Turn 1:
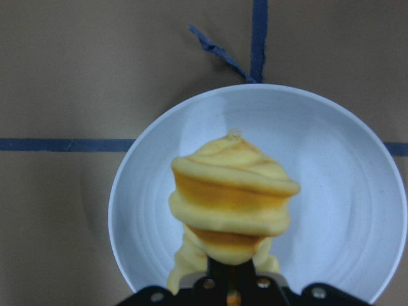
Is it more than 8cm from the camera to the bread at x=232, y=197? yes
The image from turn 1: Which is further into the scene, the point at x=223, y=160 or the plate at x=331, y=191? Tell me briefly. That's the plate at x=331, y=191.
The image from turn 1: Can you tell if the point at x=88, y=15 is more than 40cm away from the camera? no
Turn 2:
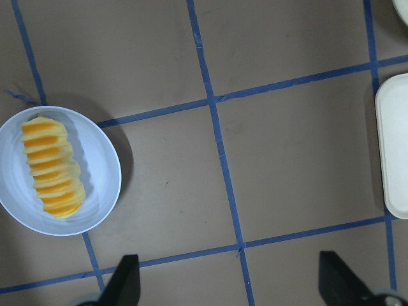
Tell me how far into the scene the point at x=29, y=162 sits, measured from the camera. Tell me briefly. Looks like 42cm.
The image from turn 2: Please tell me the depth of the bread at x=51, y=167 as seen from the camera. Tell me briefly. That's 42cm.
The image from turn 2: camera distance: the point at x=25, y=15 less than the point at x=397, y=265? yes
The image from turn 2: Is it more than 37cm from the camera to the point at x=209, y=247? yes
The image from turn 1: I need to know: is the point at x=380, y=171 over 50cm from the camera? no
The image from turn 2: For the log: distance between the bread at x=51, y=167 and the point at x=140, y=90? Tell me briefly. About 17cm apart.
